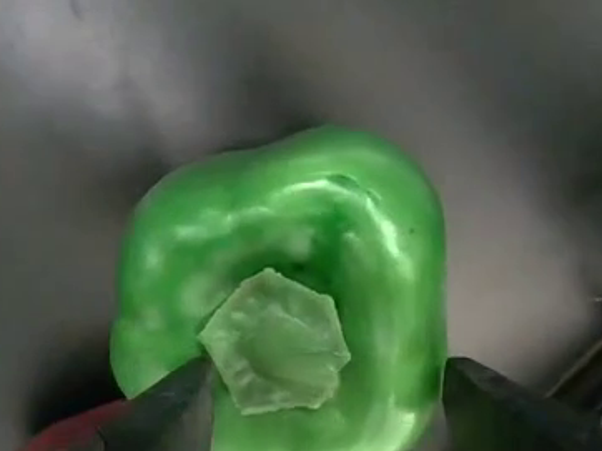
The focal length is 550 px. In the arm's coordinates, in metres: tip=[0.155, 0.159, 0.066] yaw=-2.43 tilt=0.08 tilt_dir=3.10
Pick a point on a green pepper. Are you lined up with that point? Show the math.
Green pepper: pixel (280, 315)
Spot straight below the gripper: (344, 386)
Gap right in the image ≈ -0.012 m
Gap up in the image ≈ 0.015 m
Image right, in the arm's axes = (cos(yaw), sin(yaw)) = (cos(-2.43), sin(-2.43)) = (-0.757, -0.653)
Image up, in the arm's axes = (-sin(yaw), cos(yaw)) = (0.653, -0.757)
Move = gap right × image right + gap up × image up = -0.012 × (-0.757, -0.653) + 0.015 × (0.653, -0.757) = (0.019, -0.004) m
Goal = tip + move = (0.155, 0.159) + (0.019, -0.004) = (0.174, 0.155) m
Length of the move = √(0.019² + (-0.004)²) = 0.019 m
Lined up (within 0.02 m)? 0.019 < 0.02, so yes
